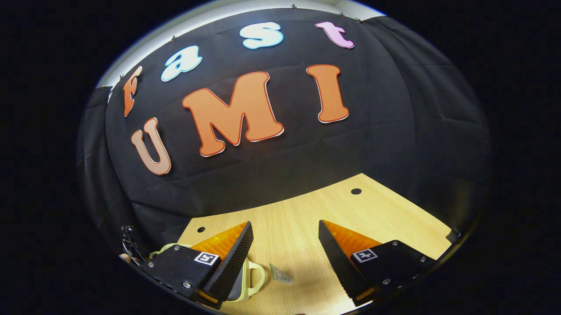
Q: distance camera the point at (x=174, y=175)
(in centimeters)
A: 54 cm, roughly.
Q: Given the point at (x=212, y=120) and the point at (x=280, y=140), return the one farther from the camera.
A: The point at (x=280, y=140) is the more distant one.
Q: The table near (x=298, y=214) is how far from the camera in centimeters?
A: That's 58 cm.
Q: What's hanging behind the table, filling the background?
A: a black curtain
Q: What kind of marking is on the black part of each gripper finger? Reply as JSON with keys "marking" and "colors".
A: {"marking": "square fiducial-style tag", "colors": ["black", "white"]}
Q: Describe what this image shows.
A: A fisheye view of a two-finger gripper over a light wood table, with colourful letters reading "Fast UMI" on a black curtain behind it.
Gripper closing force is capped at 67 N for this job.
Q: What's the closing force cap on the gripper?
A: The closing force is capped at 67 N.
